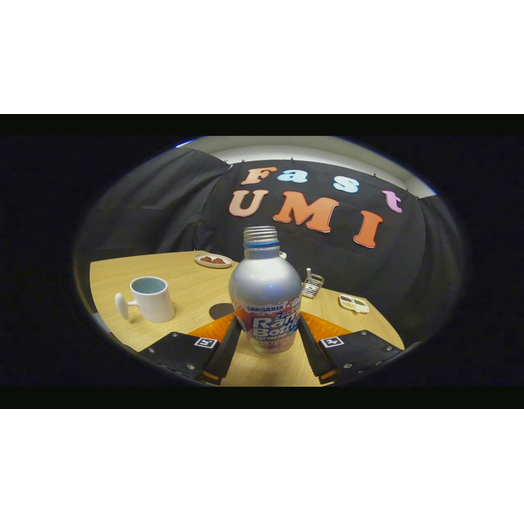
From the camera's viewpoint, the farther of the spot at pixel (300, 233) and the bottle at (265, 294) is the spot at pixel (300, 233).
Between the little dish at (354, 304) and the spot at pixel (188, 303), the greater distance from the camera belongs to the little dish at (354, 304).
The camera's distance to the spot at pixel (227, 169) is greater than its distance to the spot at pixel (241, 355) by 64 centimeters.
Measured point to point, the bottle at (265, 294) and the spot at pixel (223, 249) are 96 centimeters apart.
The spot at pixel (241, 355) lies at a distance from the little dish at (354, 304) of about 54 centimeters.
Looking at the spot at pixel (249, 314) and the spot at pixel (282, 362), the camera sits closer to the spot at pixel (249, 314).
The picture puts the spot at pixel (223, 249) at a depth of 98 centimeters.
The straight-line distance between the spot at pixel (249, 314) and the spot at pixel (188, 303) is 27 centimeters.
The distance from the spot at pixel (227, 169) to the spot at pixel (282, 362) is 136 centimeters.
